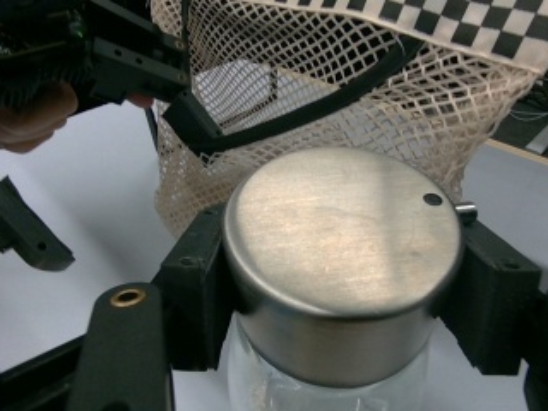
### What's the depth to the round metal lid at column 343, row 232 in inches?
2.8

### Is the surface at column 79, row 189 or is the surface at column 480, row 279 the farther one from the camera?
surface at column 79, row 189

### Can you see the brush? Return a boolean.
False

